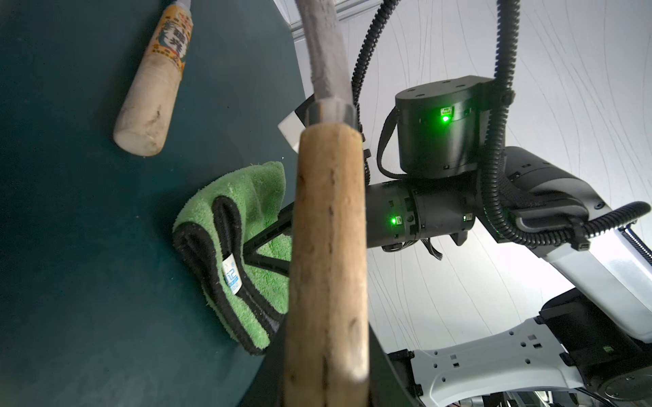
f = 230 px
What is the direct line distance between the spot at x=258, y=48 and the spot at x=79, y=120 (cm)?
30.5 cm
I need the actual distance from the spot at x=392, y=332 to the spot at x=581, y=206, not the on-screen one. Use cm.
62.3 cm
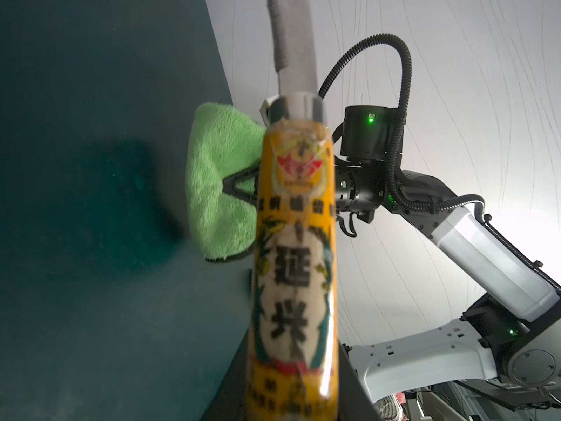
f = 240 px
What is the direct line distance between the spot at x=468, y=174 and the spot at x=413, y=114 (cm)?
20.3 cm
I need the actual distance from the spot at x=544, y=121 to the spot at x=202, y=360, not the on-screen one. Use cm.
84.6 cm
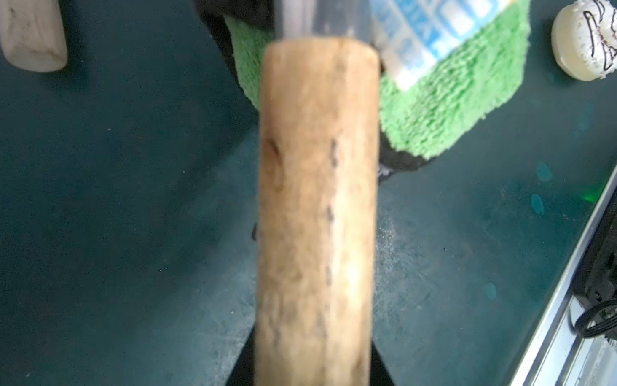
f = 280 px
What is the direct line distance between the spot at x=232, y=319 and the spot at x=143, y=383 (cm)?
5.0 cm
I need the actual distance from the spot at x=235, y=339 to the spot at x=19, y=297, not the on-screen one. Use cm.
10.4 cm
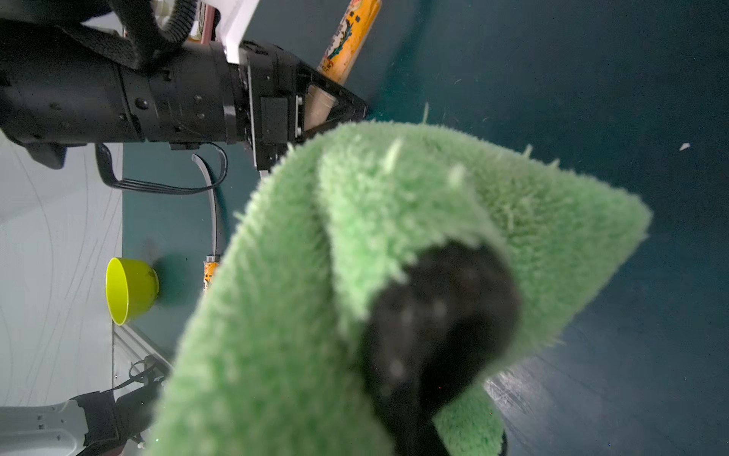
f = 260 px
What is the direct line distance between the spot at x=507, y=231 and the spot at x=196, y=278 (cm)?
47.4 cm
I need the actual distance from the spot at x=163, y=124 to the spot at x=136, y=75, not the on-screen one. Use cm.
2.5 cm
